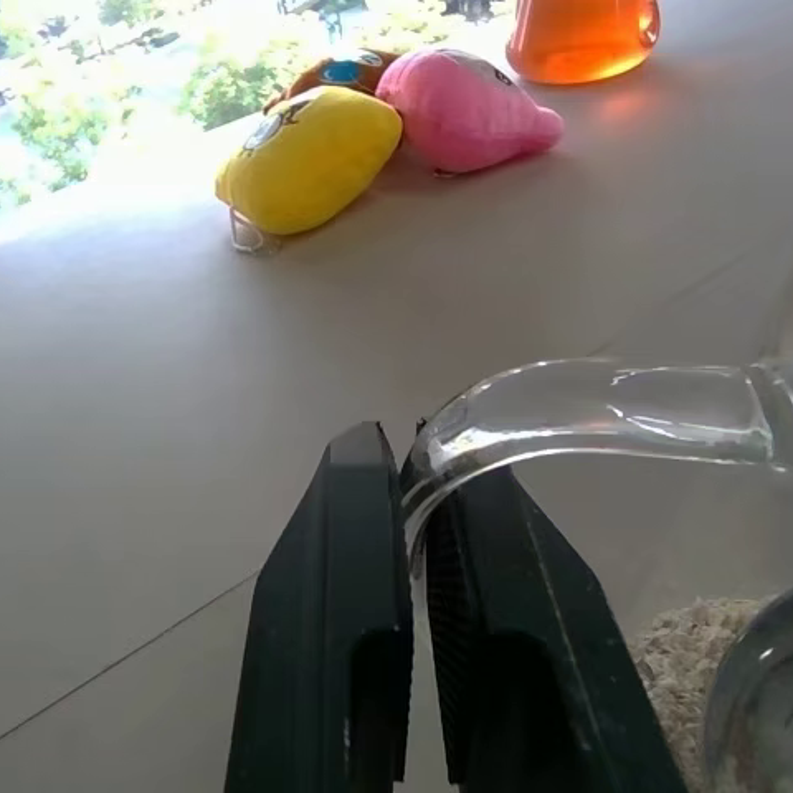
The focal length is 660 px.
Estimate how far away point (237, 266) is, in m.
0.321
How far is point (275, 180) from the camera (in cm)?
31.8
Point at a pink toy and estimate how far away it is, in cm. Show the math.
Pixel: (470, 119)
Edge pixels: (394, 63), (516, 156)
Apparent size = √((516 - 394)² + (156 - 63)²) = 153 px
True size ≈ 8.4 cm
Depth = focal length × true size / apparent size = 660 × 8.4 / 153 = 36.2 cm
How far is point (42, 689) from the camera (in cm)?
16.0
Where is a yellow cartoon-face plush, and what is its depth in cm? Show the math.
Pixel: (322, 144)
Edge pixels: (255, 223), (363, 94)
Apparent size = √((363 - 255)² + (223 - 94)²) = 168 px
True size ≈ 8.3 cm
Depth = focal length × true size / apparent size = 660 × 8.3 / 168 = 32.6 cm
